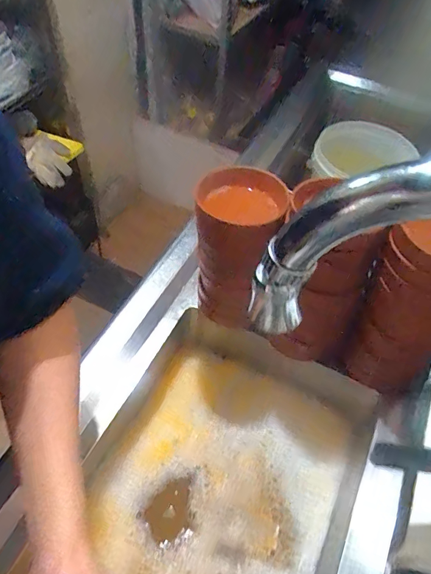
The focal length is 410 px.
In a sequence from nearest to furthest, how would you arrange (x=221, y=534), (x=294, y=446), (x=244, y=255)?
(x=244, y=255) < (x=221, y=534) < (x=294, y=446)

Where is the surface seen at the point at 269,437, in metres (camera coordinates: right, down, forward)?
(0.090, 0.251, 0.684)

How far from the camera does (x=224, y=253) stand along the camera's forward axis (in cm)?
51.6

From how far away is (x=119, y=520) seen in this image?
59.7cm

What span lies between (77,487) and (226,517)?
1.163ft

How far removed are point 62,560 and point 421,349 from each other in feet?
1.415

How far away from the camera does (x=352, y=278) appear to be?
473mm

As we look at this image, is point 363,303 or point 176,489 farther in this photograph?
point 176,489

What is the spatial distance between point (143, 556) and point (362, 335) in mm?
433

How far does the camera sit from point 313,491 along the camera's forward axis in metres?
0.635

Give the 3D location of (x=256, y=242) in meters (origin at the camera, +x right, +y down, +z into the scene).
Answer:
(0.047, -0.051, 0.467)

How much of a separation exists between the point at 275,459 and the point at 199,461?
0.407 ft

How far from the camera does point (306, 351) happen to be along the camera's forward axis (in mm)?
585

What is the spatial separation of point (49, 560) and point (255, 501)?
1.282 feet

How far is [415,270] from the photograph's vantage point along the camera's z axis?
427 millimetres

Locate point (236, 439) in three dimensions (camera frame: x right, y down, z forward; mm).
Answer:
(35, 255, 682)

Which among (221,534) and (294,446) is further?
(294,446)

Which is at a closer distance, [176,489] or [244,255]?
[244,255]

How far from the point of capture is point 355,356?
0.549m

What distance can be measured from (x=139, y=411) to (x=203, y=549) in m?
0.218

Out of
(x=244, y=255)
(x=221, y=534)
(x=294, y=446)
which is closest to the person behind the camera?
(x=244, y=255)

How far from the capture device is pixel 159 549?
1.920 feet

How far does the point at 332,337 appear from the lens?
0.548 metres
